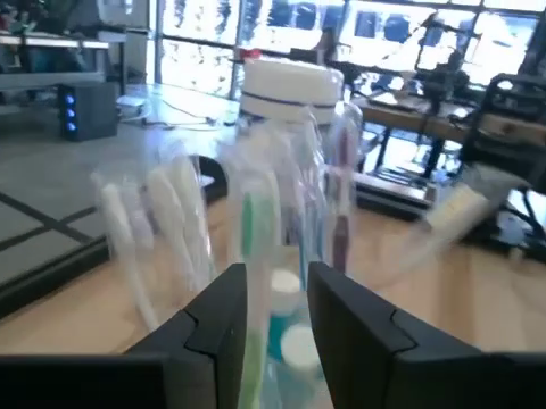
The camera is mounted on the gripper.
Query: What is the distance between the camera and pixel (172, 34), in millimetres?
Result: Looks like 4871 millimetres.
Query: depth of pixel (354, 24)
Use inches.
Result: Roughly 158.8 inches from the viewpoint.
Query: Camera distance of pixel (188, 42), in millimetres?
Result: It's 4867 millimetres away.
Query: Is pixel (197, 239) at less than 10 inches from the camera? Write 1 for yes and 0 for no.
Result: 1
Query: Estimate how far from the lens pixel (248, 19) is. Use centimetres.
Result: Close to 455.1 centimetres.
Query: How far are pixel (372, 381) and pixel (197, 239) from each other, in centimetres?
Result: Around 12.5 centimetres.
